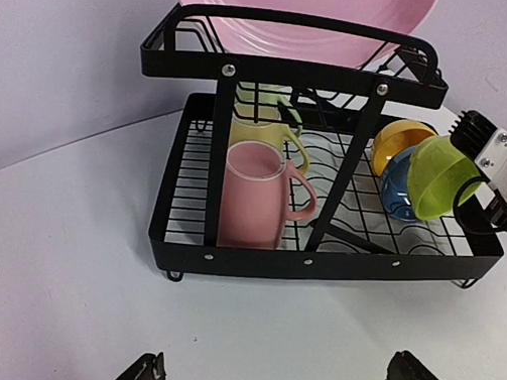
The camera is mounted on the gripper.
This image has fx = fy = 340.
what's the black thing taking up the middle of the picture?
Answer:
a two-tier dish rack
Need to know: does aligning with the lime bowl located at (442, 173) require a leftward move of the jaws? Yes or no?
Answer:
no
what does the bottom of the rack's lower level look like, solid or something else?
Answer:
thin black wire bars
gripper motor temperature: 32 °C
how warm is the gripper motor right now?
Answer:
the gripper motor is at 32 °C.
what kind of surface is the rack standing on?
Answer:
a plain white surface
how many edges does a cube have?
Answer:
12 edges
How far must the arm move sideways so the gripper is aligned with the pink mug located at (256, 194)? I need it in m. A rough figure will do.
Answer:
left 0.02
